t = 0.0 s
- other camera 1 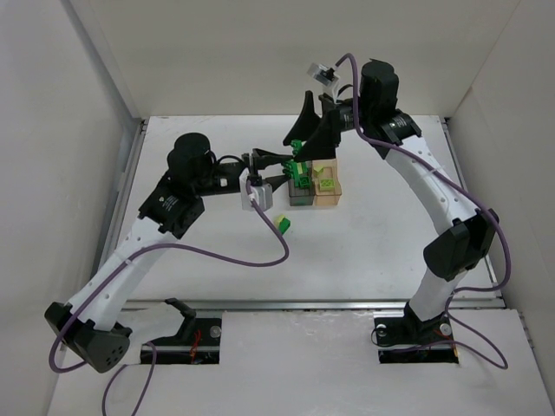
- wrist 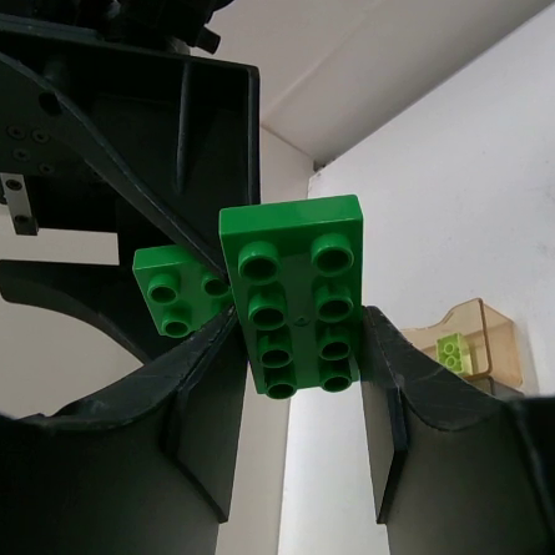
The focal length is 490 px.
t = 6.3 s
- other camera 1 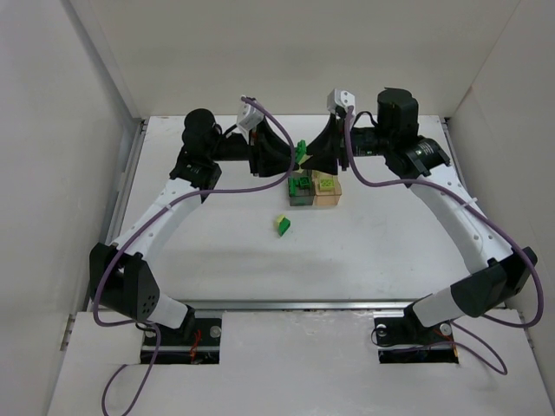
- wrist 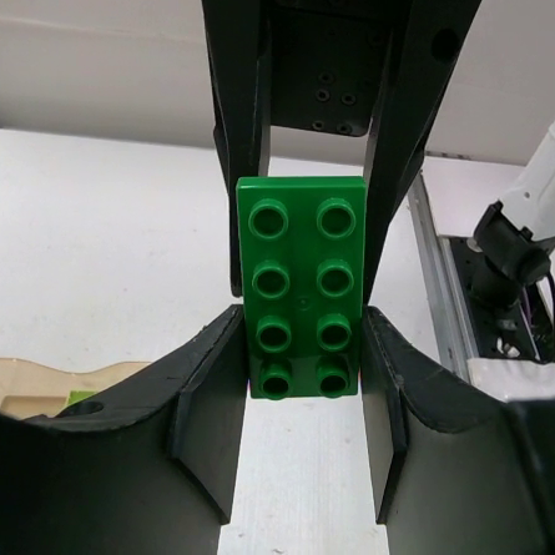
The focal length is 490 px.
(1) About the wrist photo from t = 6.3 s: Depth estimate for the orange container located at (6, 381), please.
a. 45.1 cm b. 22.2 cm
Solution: a. 45.1 cm
